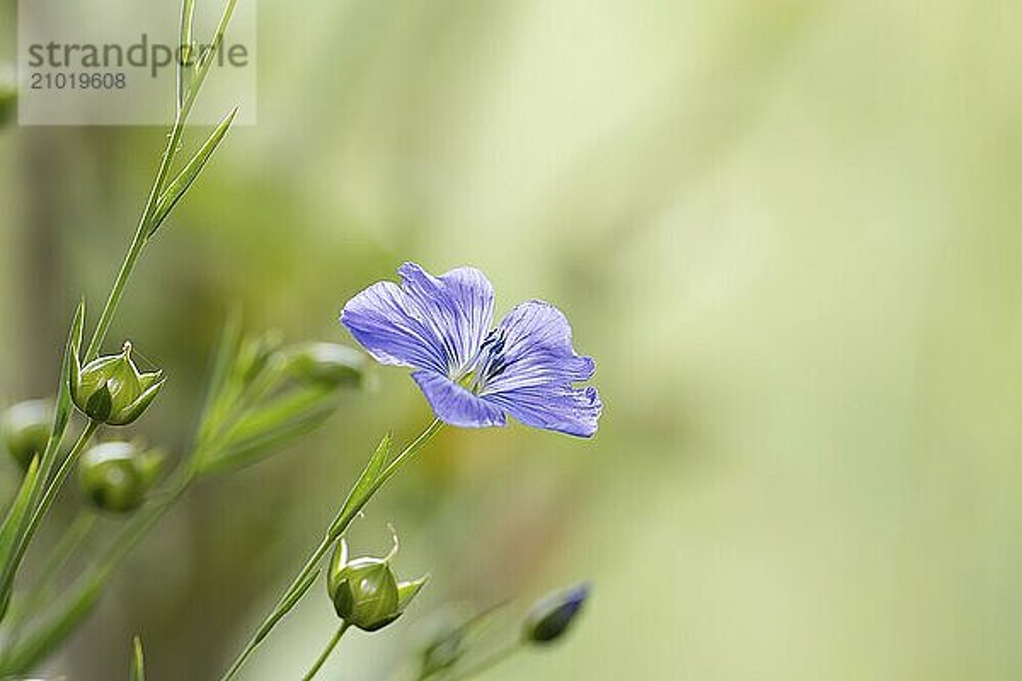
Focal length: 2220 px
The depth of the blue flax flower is 21.2 centimetres.
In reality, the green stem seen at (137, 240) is 0.1 centimetres wide.
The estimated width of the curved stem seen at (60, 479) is 0.1 centimetres.
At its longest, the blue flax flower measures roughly 2.5 centimetres.
